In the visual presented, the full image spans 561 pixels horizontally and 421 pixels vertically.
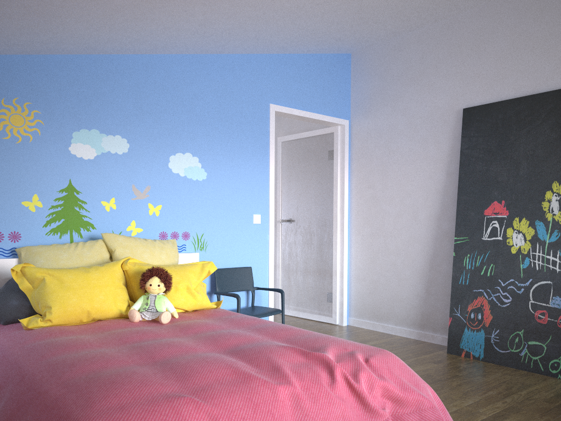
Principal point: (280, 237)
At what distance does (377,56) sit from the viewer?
4.77m

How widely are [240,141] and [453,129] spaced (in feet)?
5.97

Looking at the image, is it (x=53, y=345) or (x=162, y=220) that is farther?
(x=162, y=220)

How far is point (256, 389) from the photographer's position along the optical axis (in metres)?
1.77

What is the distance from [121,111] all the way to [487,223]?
2.90 m

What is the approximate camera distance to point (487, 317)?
3.71m

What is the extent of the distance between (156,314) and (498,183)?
8.90 ft

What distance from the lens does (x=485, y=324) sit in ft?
12.2

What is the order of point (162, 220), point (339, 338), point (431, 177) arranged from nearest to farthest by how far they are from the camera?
1. point (339, 338)
2. point (162, 220)
3. point (431, 177)

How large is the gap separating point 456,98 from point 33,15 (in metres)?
3.20

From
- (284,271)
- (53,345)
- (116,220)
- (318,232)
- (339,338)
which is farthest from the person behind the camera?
(284,271)

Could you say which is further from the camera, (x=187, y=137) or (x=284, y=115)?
(x=284, y=115)

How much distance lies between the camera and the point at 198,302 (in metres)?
3.10

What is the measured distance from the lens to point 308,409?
5.92ft

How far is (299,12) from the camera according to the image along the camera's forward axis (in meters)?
3.25

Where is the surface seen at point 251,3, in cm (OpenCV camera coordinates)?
(-17, -139, 289)

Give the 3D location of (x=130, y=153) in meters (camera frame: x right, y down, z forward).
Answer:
(-1.10, -0.61, 3.56)

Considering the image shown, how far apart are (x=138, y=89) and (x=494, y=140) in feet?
9.04

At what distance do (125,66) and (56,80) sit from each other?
511 mm

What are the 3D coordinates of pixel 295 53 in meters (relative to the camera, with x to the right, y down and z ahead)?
(0.14, -1.72, 4.54)

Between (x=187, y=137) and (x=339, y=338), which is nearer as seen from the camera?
(x=339, y=338)

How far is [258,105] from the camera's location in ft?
14.1

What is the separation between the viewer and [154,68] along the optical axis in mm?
3668
